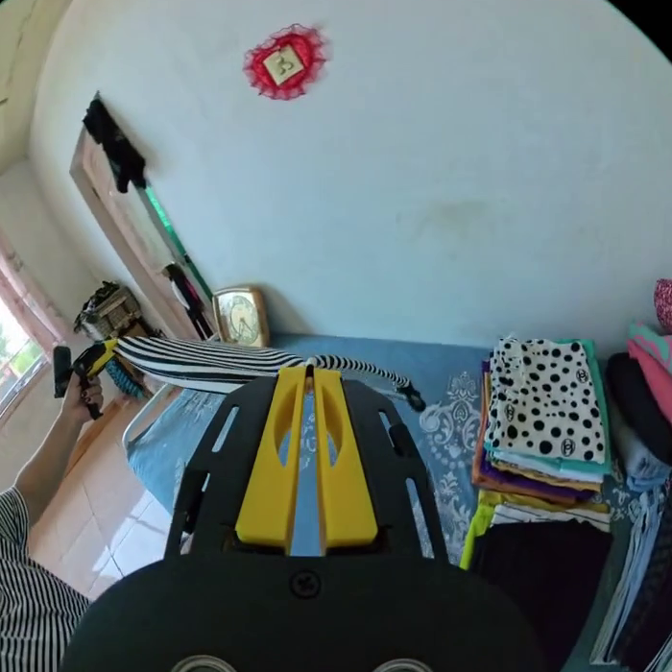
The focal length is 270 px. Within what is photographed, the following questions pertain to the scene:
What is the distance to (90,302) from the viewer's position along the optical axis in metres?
2.362

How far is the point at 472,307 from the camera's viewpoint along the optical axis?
1.090 meters

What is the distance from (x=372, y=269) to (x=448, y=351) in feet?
1.706

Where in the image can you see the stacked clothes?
(548,408)

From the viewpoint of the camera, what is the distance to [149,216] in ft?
5.139

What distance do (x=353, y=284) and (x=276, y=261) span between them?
461 mm

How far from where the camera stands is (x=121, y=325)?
255.6 centimetres

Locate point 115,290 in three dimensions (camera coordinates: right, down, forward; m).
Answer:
(-2.614, -0.655, 2.567)

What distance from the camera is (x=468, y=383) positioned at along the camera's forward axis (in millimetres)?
1056

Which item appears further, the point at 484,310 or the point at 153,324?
the point at 153,324

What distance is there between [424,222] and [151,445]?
1.873m

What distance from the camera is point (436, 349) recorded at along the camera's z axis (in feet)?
4.152

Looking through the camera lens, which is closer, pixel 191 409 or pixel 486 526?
pixel 486 526

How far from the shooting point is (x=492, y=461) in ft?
2.130

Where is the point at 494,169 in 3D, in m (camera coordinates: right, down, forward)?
(0.529, -0.561, 0.731)

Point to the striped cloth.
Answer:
[198,362]

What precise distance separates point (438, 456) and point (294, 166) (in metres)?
1.264

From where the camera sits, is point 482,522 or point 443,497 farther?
point 443,497

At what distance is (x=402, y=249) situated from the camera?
3.563ft
